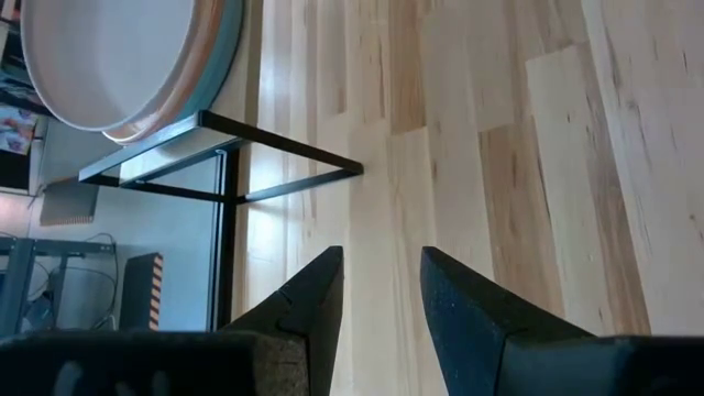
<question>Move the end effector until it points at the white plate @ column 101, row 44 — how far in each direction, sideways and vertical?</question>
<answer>24.1 cm left, 8.0 cm up</answer>
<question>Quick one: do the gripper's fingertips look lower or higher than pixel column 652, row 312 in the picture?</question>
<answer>higher</answer>
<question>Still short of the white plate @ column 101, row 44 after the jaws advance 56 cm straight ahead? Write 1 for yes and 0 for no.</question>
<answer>0</answer>
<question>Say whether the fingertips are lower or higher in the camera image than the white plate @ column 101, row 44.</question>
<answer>lower</answer>
